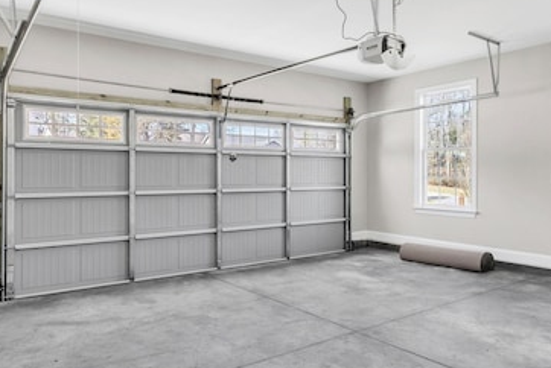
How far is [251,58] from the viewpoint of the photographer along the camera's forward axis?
22.2ft

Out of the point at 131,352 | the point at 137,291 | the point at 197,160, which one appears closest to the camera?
the point at 131,352

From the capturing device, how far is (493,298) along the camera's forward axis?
190 inches

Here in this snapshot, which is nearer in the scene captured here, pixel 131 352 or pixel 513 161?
pixel 131 352

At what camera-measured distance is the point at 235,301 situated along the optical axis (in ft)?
16.0

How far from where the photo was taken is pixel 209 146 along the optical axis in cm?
645

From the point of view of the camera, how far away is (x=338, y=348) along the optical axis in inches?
136

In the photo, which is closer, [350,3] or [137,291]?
[350,3]

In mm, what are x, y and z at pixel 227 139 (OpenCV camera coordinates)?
(-681, -650, 6634)

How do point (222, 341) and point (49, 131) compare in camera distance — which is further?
point (49, 131)

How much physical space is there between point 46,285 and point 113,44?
2.96 metres

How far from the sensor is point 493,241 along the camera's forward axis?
640 centimetres

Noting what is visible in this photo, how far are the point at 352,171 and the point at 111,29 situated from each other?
14.8 ft

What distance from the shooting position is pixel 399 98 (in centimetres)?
777

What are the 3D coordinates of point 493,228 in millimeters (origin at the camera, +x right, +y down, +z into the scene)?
(3124, 640, 6409)

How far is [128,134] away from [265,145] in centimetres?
211

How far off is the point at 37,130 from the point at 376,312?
13.8ft

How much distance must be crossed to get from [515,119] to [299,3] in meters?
3.55

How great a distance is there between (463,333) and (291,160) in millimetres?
4116

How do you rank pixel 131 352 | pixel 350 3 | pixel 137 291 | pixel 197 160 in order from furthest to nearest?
pixel 197 160 → pixel 137 291 → pixel 350 3 → pixel 131 352

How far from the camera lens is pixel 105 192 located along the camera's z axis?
5.62m

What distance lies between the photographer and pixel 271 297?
5.02 m

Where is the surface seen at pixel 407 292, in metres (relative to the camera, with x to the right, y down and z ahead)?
(1.49, 1.23, 5.12)
